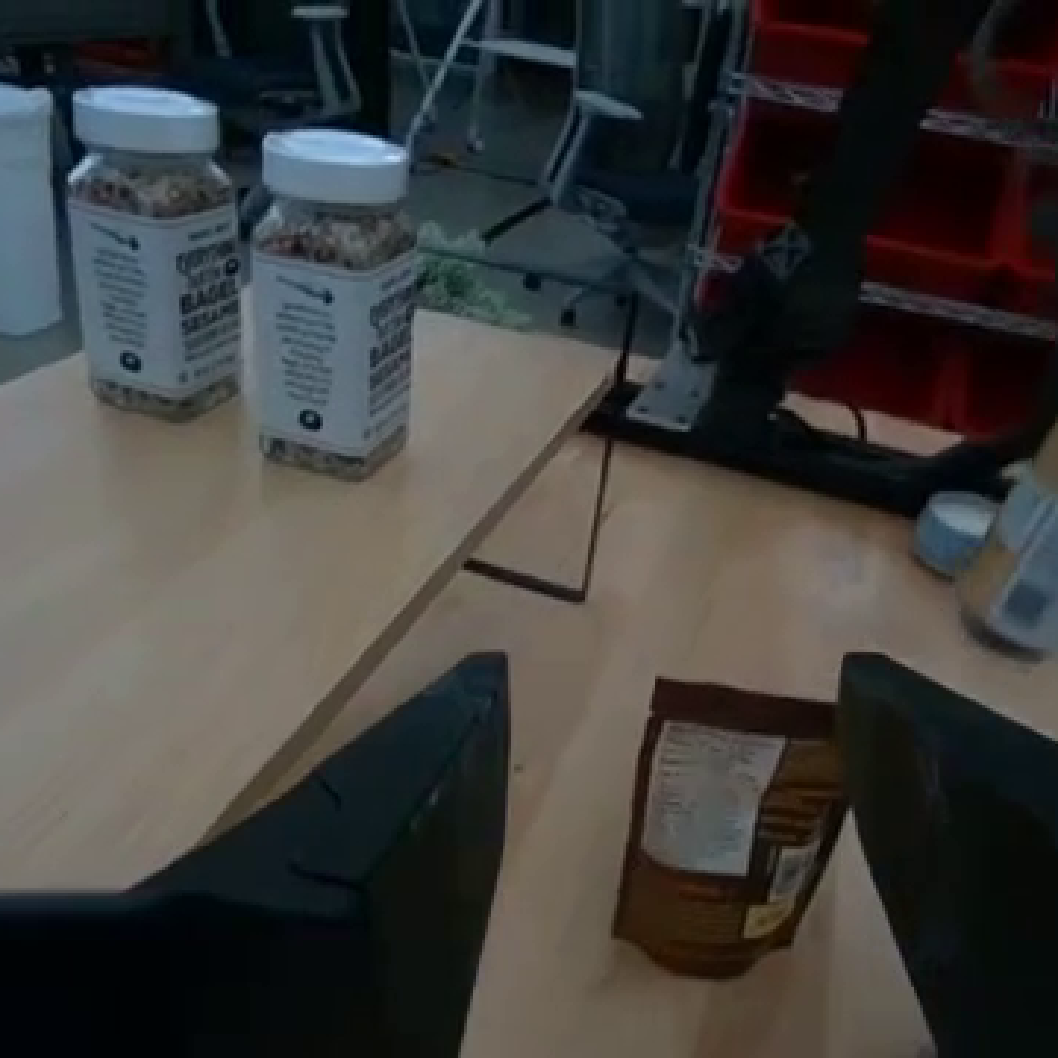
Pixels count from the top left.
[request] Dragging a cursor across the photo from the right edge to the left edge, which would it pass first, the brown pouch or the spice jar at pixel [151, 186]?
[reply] the brown pouch
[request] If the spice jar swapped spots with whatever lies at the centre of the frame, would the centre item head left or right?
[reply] left
